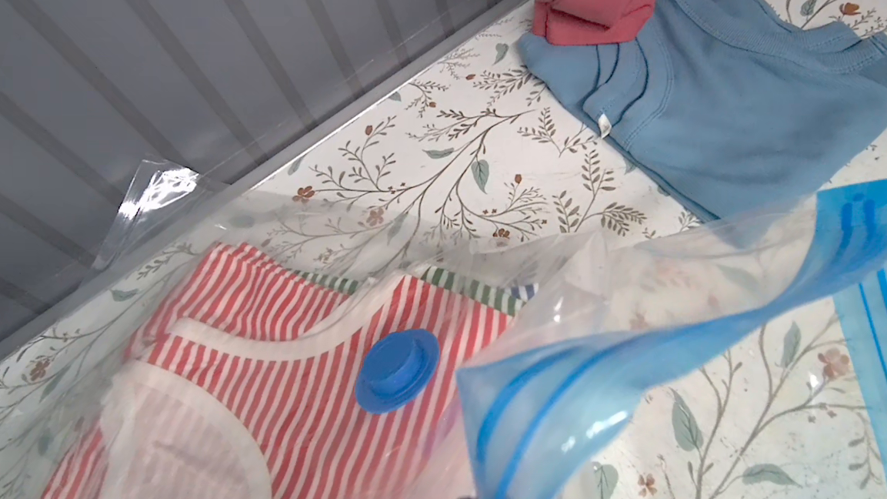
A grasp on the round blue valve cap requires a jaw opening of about 1.5 inches.
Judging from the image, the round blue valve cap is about 2.2 inches long.
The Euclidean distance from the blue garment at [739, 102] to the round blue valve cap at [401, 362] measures 11.4 inches.
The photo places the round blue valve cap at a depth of 11.8 inches.
